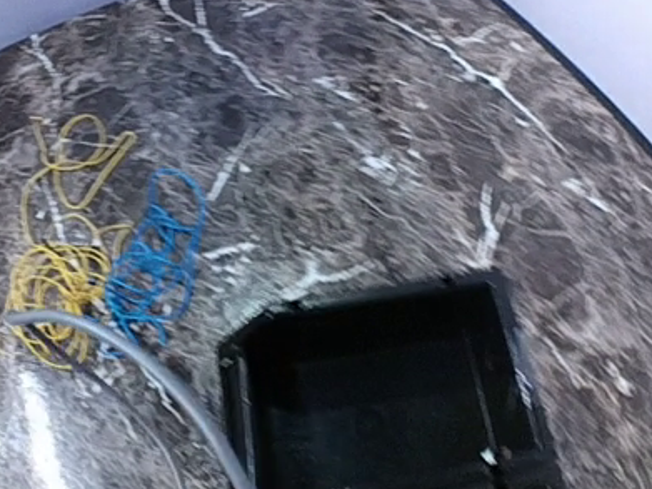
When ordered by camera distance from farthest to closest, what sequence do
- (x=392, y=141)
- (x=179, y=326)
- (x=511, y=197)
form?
(x=392, y=141), (x=511, y=197), (x=179, y=326)

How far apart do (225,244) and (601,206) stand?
31.3cm

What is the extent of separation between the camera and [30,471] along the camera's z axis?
34.3 cm

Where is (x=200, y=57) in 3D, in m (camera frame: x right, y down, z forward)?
(-0.129, -0.196, 0.566)

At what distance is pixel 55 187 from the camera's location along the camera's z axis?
480 millimetres

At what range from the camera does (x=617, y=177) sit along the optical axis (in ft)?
1.517

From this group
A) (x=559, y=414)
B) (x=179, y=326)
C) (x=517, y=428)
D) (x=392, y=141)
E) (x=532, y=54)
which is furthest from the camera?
(x=532, y=54)

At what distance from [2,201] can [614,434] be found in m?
0.546

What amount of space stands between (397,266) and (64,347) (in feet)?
0.850

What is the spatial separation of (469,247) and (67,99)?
427 millimetres

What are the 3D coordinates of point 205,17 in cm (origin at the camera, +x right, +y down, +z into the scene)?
(-13.4, -25.9, 60.6)

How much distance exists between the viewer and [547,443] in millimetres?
274

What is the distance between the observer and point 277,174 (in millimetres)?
475

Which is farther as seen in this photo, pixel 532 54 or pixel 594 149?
pixel 532 54

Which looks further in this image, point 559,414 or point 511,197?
point 511,197

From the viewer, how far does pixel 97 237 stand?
448 millimetres

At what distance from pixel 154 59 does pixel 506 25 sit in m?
0.385

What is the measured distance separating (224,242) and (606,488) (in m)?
0.333

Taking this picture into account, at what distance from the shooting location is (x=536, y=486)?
260 mm

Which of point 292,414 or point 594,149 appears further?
point 594,149

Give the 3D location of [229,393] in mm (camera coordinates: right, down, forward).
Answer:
(-58, 90, 337)

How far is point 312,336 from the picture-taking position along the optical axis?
1.148ft

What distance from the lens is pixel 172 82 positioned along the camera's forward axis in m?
0.547
